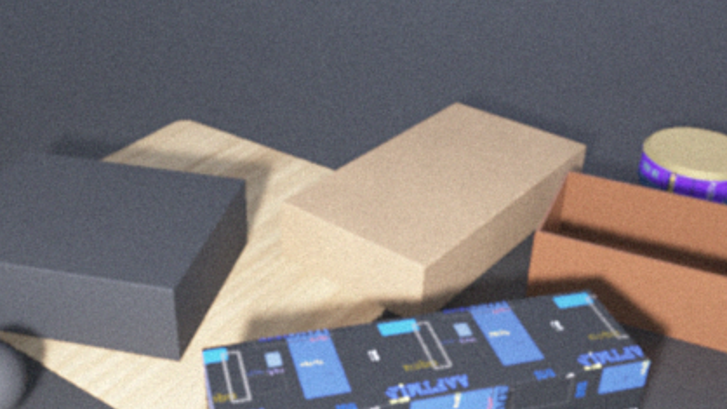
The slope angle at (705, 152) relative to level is 0°.
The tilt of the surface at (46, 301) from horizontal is 90°.
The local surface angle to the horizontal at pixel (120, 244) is 0°.
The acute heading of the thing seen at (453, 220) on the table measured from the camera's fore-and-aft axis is 37°.
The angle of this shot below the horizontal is 31°.
